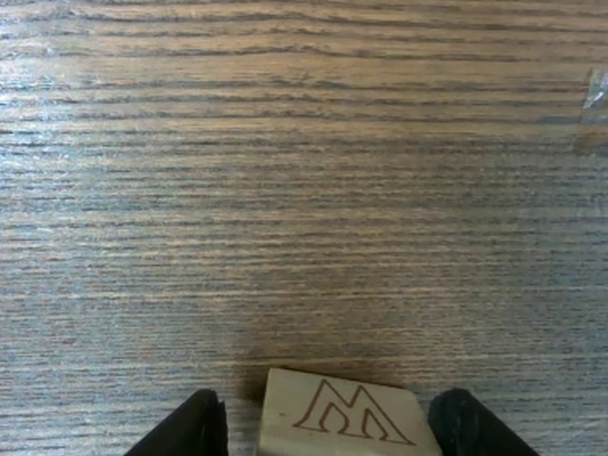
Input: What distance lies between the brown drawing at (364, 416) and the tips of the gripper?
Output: 0.006 meters
